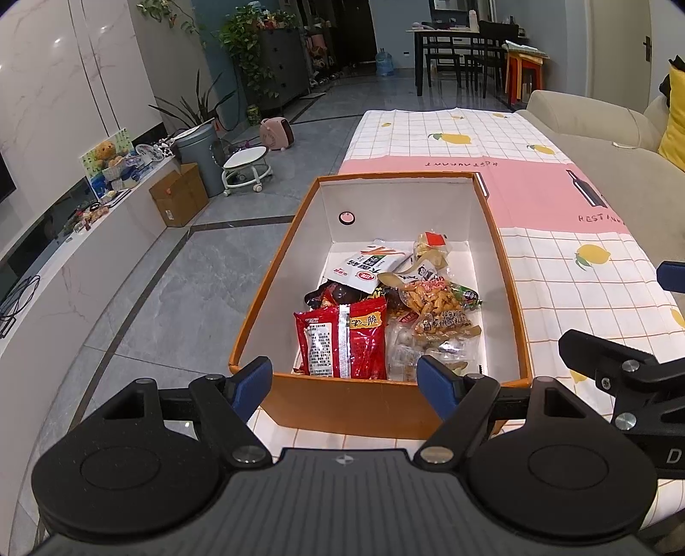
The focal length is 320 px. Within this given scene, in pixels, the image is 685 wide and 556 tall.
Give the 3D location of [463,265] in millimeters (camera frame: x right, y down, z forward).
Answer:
(159, -29, 409)

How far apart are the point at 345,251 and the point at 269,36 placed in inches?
118.56

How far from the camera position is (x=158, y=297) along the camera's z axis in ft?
3.66

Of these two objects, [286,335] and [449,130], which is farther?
[449,130]

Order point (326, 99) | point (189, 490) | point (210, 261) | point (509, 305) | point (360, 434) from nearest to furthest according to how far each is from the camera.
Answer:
point (189, 490)
point (509, 305)
point (360, 434)
point (210, 261)
point (326, 99)

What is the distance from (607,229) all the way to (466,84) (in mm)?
3578

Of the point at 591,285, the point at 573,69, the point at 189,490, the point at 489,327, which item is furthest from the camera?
the point at 573,69

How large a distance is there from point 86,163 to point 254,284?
1.16m

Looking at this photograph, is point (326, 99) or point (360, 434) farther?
point (326, 99)

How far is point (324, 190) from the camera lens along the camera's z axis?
42.0cm

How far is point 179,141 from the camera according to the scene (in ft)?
4.68

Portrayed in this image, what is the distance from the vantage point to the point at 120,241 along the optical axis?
1.20 meters

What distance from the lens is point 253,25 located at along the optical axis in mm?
2060

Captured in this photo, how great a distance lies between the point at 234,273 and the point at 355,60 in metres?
5.14

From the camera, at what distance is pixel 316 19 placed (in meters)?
3.99

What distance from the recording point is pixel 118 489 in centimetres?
4.0

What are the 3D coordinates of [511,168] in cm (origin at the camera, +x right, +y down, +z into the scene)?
(36.3, -25.7, 59.4)

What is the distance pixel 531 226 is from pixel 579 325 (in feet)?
0.66

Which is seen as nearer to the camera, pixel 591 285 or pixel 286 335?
pixel 286 335

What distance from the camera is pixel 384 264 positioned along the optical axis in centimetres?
39.1

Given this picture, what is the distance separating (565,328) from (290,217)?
1.18 m

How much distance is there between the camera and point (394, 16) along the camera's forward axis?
3339 millimetres

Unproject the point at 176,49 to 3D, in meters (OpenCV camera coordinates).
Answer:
(-1.186, -1.676, 1.554)
